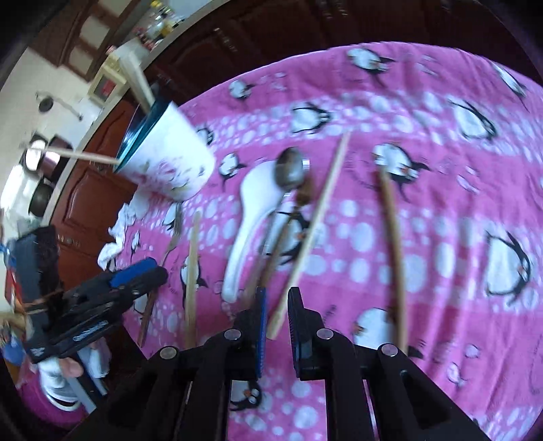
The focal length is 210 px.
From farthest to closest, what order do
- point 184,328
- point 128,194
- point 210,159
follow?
1. point 128,194
2. point 210,159
3. point 184,328

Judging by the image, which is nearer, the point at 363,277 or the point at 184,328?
the point at 363,277

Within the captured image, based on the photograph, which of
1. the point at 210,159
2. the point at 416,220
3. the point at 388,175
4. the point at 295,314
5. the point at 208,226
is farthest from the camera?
the point at 210,159

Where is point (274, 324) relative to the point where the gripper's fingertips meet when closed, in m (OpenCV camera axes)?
(-0.001, 0.026, 0.019)

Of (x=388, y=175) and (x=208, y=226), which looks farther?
(x=208, y=226)

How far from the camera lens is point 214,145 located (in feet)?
0.967

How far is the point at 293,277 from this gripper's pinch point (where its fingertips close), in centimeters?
3.2

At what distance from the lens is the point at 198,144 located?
24.7cm

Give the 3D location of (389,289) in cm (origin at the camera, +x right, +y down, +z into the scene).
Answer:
(7.6, 3.2, 12.0)

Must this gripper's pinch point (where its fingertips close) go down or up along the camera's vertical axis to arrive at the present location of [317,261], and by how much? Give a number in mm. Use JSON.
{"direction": "up", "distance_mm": 22}

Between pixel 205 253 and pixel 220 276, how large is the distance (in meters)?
0.037

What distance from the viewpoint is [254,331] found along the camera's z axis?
0.082 m

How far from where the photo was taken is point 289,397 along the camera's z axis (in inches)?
4.76

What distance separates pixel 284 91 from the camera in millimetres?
224

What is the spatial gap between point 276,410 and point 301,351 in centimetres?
9.8

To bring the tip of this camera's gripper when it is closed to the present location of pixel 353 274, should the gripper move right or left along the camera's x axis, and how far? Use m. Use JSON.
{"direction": "right", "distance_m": 0.054}

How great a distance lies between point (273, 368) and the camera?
0.136 m

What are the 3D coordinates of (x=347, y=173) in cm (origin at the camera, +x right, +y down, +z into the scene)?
(6.4, -5.9, 16.7)

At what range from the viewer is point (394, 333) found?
108mm

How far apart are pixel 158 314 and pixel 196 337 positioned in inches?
3.11

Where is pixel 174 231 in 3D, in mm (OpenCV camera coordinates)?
(-136, -13, 264)

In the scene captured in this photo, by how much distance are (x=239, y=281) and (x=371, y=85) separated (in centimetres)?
24.8

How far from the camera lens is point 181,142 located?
21.5cm

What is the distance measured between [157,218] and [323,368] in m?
0.327

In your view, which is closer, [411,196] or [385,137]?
[411,196]

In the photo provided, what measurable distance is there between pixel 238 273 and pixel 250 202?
0.225 ft

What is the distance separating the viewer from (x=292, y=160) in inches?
6.92
